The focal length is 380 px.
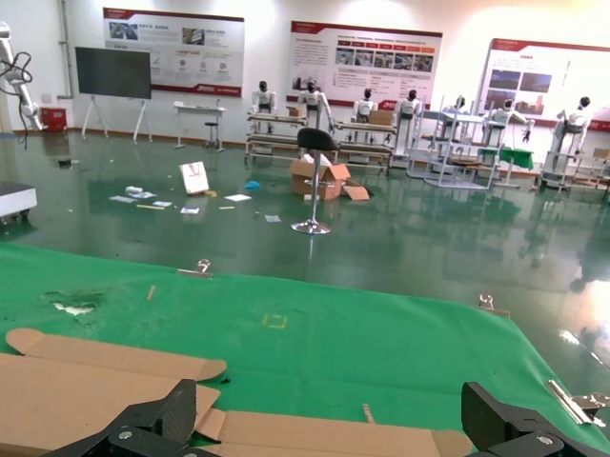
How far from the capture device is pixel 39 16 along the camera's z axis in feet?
15.702

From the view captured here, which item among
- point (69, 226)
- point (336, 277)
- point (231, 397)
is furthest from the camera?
point (69, 226)

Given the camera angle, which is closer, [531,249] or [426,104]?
[531,249]

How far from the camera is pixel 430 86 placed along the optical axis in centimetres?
477.0

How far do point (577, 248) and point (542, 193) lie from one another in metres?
1.791

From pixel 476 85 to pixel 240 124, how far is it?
10.097ft

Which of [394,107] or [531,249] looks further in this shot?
[394,107]

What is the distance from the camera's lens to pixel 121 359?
0.496m

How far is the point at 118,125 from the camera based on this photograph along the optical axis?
5.209 m

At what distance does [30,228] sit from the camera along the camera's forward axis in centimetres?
258.8

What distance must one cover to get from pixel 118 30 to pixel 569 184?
616.0 cm

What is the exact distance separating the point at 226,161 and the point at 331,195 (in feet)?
5.614

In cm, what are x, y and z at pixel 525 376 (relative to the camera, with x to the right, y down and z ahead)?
(31.9, 21.3, 53.9)

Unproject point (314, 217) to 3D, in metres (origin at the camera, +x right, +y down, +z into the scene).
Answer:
(0.060, -0.114, 3.203)

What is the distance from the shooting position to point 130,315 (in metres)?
0.603

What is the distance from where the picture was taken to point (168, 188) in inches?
147.42

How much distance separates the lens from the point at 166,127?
5190 millimetres

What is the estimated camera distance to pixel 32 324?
0.556m

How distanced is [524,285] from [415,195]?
76.24 inches

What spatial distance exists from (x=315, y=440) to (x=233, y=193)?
3.428m

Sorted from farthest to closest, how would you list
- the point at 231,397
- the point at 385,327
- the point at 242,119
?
the point at 242,119, the point at 385,327, the point at 231,397

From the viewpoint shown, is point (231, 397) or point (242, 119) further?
point (242, 119)

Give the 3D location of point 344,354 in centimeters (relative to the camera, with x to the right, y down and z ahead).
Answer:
(5.6, 18.4, 55.4)
